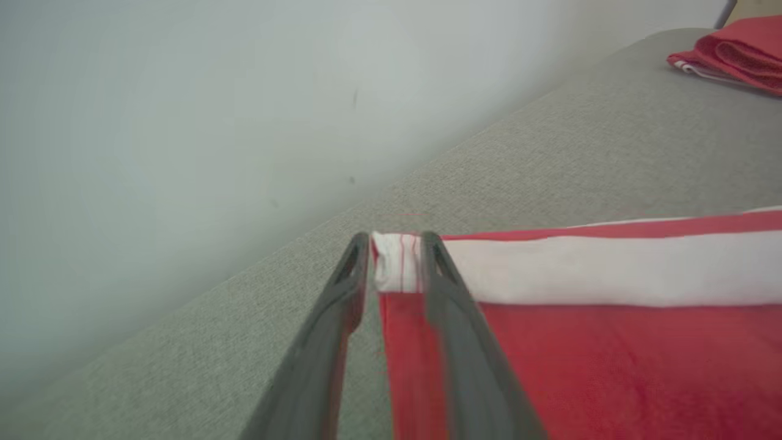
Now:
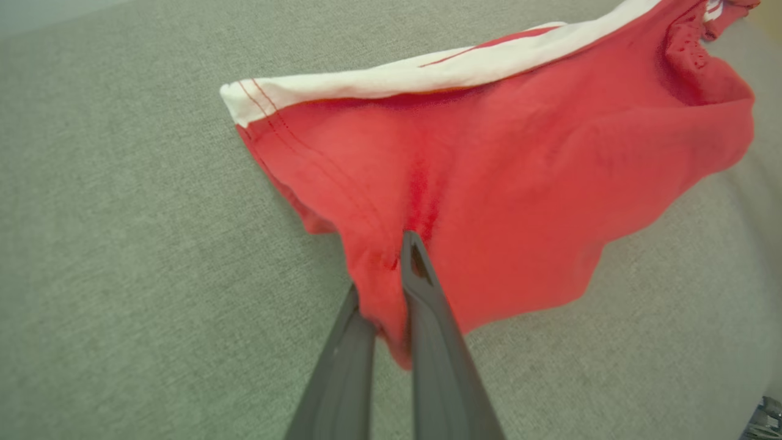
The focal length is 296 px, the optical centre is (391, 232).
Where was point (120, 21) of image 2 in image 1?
[151, 385]
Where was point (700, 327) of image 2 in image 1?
out of view
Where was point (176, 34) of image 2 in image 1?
[224, 415]
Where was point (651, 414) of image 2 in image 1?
out of view
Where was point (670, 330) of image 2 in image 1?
out of view
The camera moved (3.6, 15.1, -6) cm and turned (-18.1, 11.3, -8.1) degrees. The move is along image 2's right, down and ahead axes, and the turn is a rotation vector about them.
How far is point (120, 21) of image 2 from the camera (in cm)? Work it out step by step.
Match in image 1: (151, 385)
Lens distortion: too large to triangulate
Depth ≈ 17.9 cm
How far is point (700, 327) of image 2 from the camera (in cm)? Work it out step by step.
Match in image 1: out of view, so can't triangulate
Depth ≈ 17.2 cm
